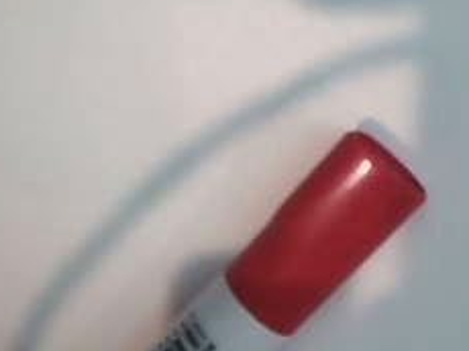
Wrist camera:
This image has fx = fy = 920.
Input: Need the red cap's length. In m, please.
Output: 0.032 m
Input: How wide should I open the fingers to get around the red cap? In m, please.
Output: 0.014 m
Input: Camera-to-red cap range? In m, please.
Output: 0.136 m
